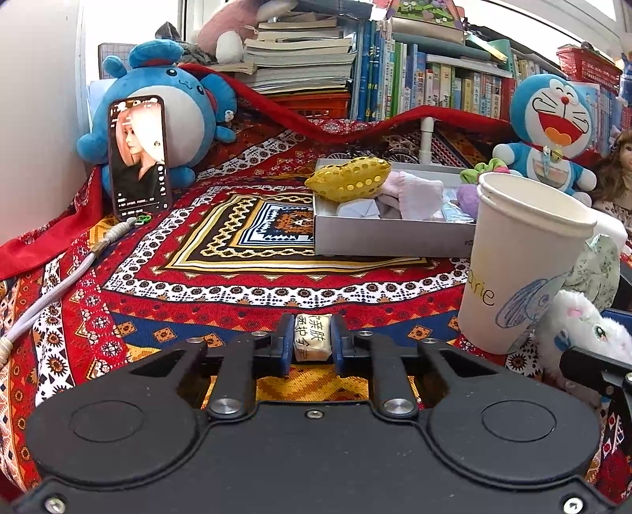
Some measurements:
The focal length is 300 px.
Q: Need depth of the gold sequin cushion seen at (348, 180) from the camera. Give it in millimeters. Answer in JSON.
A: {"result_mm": 265}
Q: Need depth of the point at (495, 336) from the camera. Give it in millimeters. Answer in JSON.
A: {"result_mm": 145}
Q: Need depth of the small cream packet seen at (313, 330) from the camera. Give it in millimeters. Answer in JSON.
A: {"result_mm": 132}
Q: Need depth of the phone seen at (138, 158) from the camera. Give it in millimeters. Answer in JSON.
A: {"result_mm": 316}
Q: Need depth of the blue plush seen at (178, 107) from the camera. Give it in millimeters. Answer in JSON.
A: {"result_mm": 358}
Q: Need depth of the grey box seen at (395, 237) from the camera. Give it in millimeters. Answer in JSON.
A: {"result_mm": 233}
